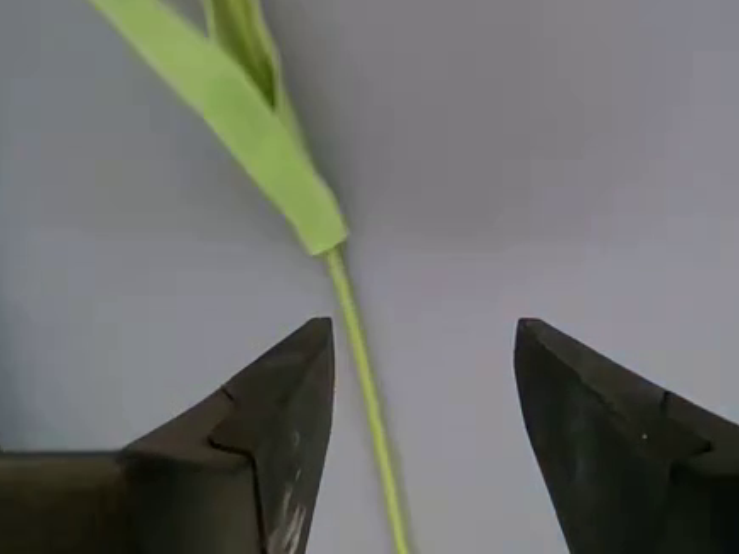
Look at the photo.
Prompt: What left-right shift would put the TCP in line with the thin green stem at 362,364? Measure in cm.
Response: Probably 1.5 centimetres to the left.

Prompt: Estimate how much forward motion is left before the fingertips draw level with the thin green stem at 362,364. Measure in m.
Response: The thin green stem at 362,364: 0.066 metres.

